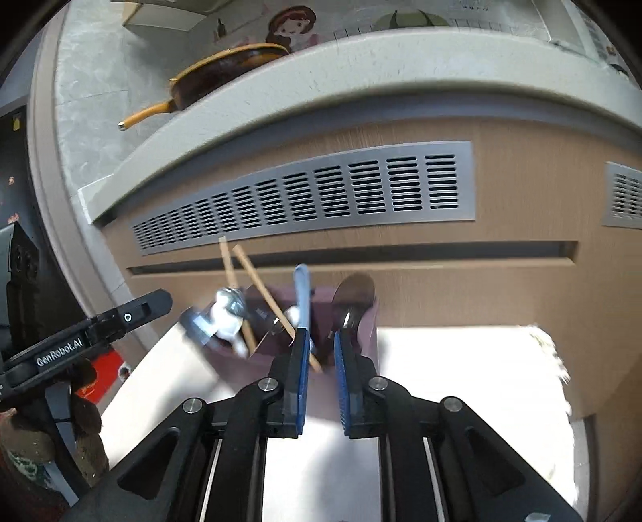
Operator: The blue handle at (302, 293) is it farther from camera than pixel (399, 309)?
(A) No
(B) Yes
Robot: A
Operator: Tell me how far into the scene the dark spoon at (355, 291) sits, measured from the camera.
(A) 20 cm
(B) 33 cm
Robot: A
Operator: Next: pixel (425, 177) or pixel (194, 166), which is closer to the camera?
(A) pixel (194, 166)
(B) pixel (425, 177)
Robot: B
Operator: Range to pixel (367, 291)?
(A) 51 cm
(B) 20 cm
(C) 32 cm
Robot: B
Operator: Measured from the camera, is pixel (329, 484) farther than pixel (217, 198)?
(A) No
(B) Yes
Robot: A
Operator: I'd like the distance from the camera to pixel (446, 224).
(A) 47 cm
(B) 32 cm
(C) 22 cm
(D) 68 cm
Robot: C
